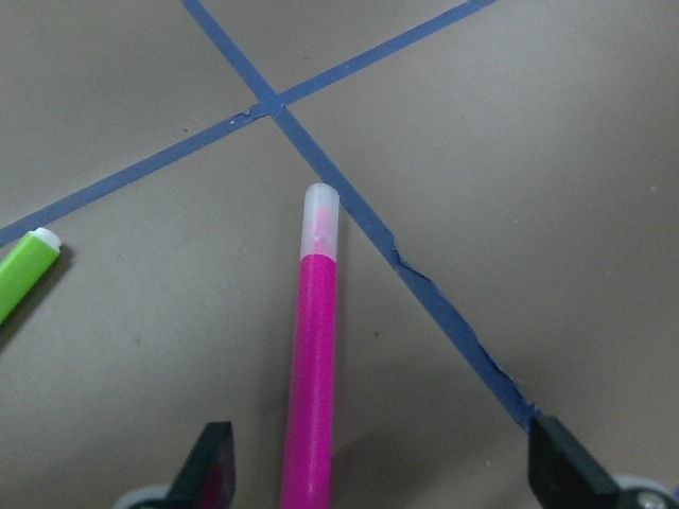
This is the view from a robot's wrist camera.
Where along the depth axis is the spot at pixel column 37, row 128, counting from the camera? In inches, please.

10.4 in

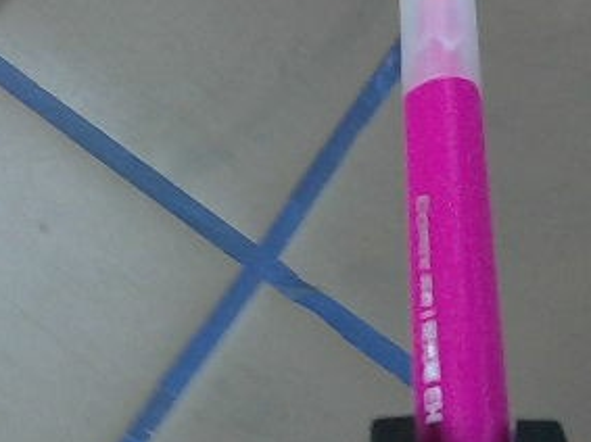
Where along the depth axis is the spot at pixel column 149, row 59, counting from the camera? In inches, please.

15.9 in

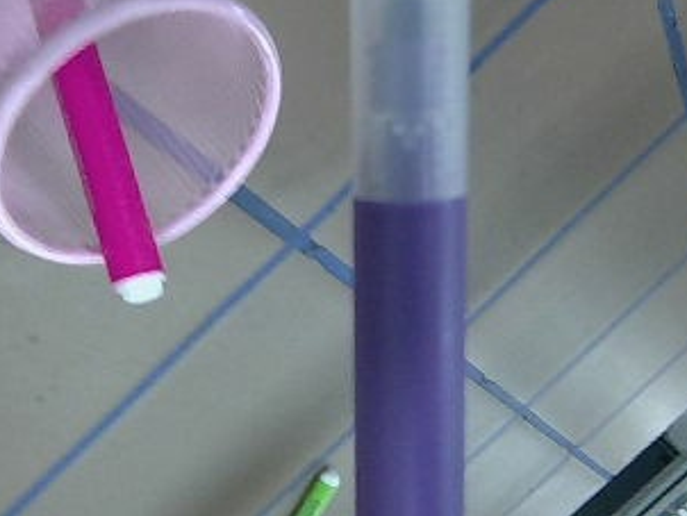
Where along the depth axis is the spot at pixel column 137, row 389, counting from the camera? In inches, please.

24.4 in

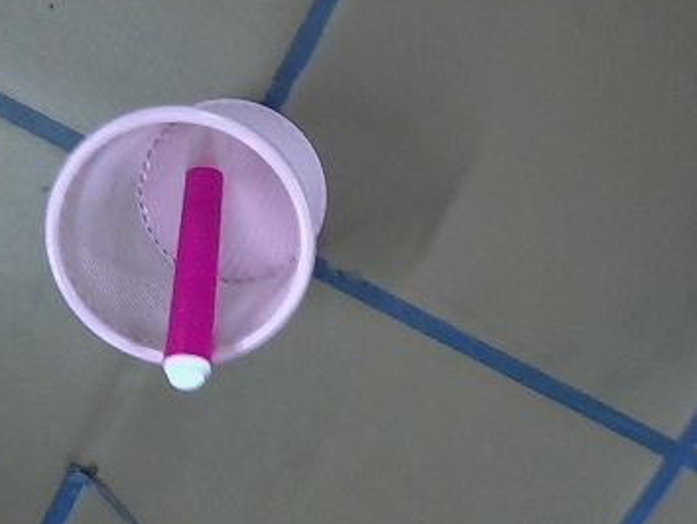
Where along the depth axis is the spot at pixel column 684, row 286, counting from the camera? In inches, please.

15.9 in

